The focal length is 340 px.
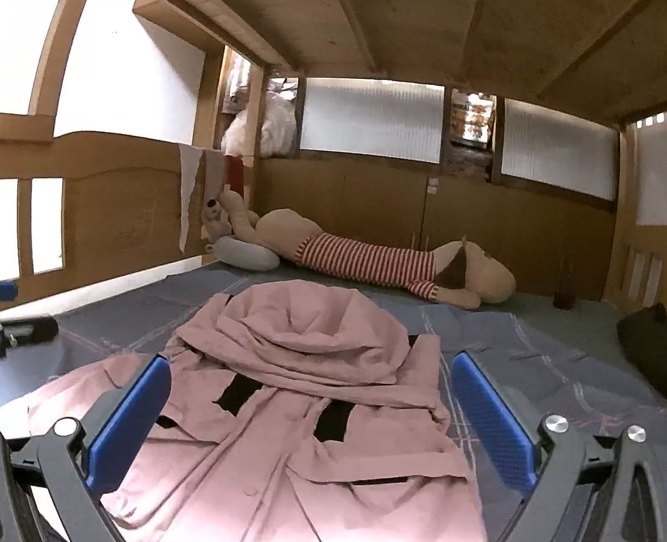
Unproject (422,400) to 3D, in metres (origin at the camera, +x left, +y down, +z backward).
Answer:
(-0.137, 0.196, -0.472)

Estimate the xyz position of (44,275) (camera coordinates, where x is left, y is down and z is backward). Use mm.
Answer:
(717, 19, -607)

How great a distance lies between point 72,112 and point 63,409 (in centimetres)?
216.6

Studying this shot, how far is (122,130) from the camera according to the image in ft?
6.459

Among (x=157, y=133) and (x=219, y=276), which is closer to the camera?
(x=219, y=276)

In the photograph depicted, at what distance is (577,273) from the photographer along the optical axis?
134.1 cm

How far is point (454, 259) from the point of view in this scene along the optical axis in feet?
3.804

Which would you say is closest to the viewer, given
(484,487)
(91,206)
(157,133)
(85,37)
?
(484,487)

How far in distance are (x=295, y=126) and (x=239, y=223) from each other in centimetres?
61.1

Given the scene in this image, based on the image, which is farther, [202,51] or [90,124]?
[202,51]

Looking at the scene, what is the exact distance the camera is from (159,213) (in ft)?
3.329

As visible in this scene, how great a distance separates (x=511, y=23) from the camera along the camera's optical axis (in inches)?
28.67

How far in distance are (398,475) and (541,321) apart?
0.999 metres

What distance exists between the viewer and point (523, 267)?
55.35 inches

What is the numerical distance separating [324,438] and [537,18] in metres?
1.178

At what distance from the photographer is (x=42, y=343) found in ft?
0.484

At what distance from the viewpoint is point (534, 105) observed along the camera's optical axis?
1.284 metres

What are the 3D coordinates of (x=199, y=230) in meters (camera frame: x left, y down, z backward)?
(0.527, -0.157, -1.238)

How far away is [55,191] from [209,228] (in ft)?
2.267

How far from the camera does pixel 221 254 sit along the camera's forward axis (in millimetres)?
1265

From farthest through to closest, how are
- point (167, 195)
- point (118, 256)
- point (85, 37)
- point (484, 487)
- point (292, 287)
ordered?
1. point (85, 37)
2. point (167, 195)
3. point (118, 256)
4. point (292, 287)
5. point (484, 487)

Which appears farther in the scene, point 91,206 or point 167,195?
point 167,195

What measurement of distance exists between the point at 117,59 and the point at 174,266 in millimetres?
1837
